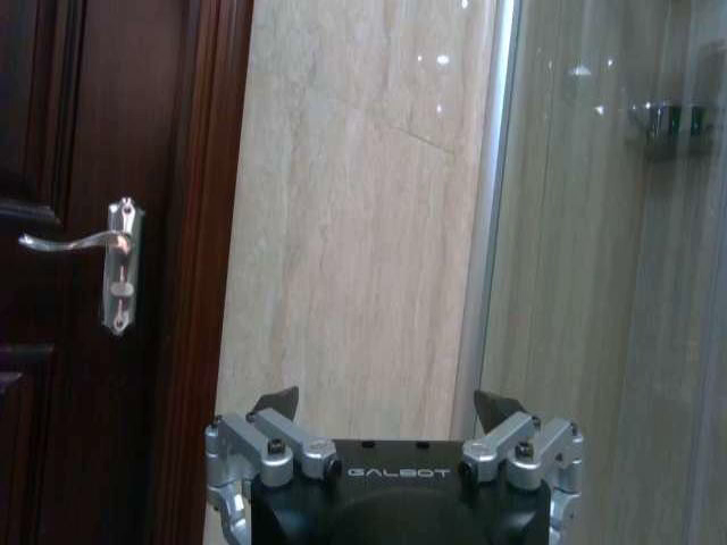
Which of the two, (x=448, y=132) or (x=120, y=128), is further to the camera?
(x=448, y=132)

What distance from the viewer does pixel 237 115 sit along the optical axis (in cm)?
49.5

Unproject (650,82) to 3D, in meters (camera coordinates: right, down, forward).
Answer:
(0.444, -0.227, 0.585)

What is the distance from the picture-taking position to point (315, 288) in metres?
0.592

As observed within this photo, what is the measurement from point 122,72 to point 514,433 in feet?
1.997

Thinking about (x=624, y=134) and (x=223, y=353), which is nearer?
(x=223, y=353)

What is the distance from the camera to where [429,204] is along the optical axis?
28.16 inches

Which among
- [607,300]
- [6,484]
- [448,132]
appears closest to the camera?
[6,484]

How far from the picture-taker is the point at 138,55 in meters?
0.523

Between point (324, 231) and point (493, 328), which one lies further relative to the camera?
point (493, 328)

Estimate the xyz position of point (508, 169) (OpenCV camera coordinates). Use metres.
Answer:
(0.289, -0.163, 0.773)

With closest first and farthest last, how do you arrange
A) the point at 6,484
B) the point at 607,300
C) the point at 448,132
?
1. the point at 6,484
2. the point at 607,300
3. the point at 448,132

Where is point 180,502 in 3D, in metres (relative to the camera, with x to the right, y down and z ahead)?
(-0.251, 0.227, 0.483)

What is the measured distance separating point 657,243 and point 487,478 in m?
0.583

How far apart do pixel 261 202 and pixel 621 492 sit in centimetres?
62.2

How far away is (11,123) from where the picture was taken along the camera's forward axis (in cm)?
46.0

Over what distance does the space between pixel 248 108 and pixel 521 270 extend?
536 millimetres

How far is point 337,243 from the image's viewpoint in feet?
2.001

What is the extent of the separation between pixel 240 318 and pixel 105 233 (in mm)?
189

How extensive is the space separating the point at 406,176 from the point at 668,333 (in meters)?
0.438

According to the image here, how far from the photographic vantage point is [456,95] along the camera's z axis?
2.422ft

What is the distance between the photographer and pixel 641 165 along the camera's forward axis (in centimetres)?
58.5

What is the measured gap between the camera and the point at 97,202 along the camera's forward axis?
20.04 inches
